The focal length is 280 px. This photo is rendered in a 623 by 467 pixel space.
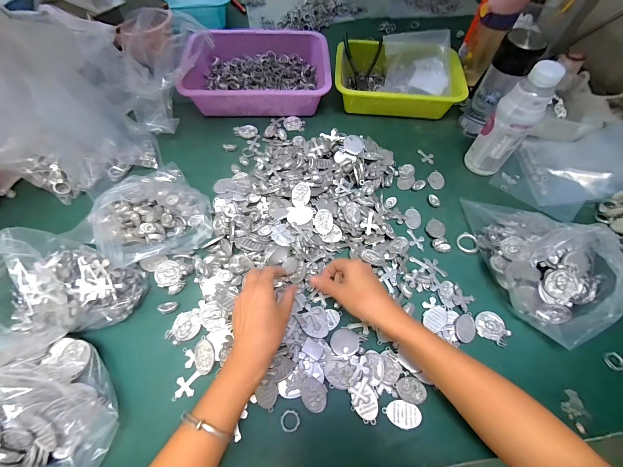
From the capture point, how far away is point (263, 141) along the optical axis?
587 mm

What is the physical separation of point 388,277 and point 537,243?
0.731 feet

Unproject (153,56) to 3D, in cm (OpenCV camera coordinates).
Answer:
(-27.7, -31.0, 50.0)

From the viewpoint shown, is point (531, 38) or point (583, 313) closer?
point (583, 313)

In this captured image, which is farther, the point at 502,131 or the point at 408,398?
the point at 502,131

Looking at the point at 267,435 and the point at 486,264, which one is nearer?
the point at 267,435

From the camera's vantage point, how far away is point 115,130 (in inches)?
20.83

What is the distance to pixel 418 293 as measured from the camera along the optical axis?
43.6cm

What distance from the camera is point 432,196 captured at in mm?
518

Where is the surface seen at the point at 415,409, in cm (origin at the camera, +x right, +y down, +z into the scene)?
(13.1, 22.1, 35.6)

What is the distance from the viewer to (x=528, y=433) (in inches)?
10.78

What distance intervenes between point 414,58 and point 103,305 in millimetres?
754

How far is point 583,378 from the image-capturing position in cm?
38.3

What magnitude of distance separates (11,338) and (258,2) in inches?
38.07

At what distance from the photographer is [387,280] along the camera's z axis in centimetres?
44.2

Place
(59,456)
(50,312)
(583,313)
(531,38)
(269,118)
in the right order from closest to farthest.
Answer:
(59,456) < (50,312) < (583,313) < (531,38) < (269,118)

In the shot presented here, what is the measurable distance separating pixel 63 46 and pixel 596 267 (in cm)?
91.8

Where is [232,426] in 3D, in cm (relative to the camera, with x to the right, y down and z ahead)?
(-8.0, 19.6, 29.0)

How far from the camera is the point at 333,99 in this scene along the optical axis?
64.9 centimetres

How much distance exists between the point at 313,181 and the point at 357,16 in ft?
2.243

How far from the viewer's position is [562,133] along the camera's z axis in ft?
1.931

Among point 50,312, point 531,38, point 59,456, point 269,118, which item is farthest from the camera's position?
point 269,118

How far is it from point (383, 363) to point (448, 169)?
39.1 cm
